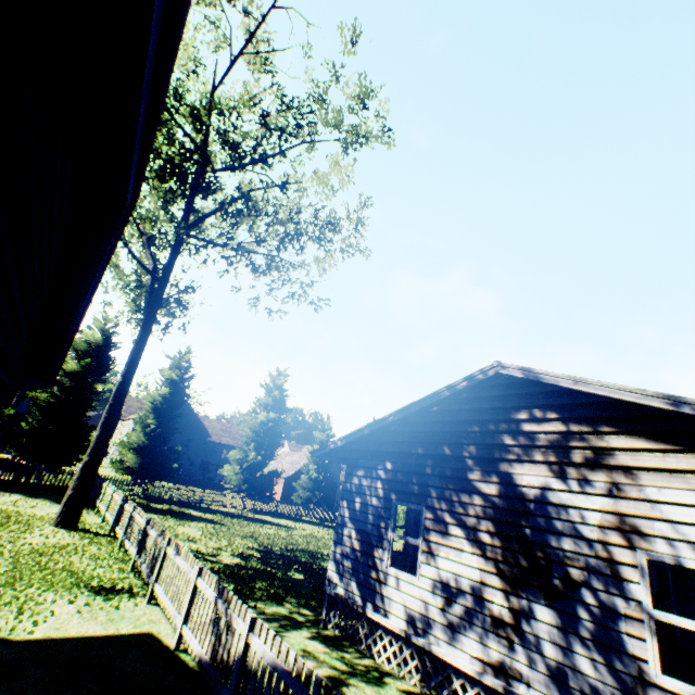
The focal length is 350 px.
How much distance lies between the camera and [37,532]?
479 inches

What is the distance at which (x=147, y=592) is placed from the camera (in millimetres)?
9000

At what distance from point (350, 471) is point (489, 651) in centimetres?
528

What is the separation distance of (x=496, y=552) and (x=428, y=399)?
345cm

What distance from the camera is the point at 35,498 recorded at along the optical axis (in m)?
17.8

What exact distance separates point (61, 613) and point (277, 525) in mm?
20745

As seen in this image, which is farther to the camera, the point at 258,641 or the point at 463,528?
the point at 463,528

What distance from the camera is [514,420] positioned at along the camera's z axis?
24.5 feet

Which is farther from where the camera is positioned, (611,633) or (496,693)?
(496,693)

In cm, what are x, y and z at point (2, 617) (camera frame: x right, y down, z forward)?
(-645, 504, 650)

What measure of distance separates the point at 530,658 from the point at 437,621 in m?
1.84

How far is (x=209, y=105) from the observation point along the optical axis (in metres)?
14.4

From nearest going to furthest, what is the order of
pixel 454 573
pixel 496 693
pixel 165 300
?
pixel 496 693 < pixel 454 573 < pixel 165 300

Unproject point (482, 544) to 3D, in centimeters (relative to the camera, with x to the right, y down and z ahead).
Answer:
(272, 397, 700)

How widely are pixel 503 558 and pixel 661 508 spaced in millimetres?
2748

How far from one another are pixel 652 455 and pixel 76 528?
60.5 feet

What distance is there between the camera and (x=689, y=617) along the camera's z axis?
11.0 m

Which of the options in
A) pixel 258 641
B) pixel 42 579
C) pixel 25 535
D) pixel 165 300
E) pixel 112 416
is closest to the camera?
pixel 258 641

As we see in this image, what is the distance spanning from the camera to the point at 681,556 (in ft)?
16.3

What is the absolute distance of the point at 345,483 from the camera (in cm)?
1055

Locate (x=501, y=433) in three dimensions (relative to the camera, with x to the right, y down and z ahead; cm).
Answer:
(335, 188, 757)

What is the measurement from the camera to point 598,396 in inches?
254

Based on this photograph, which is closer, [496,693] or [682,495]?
[682,495]
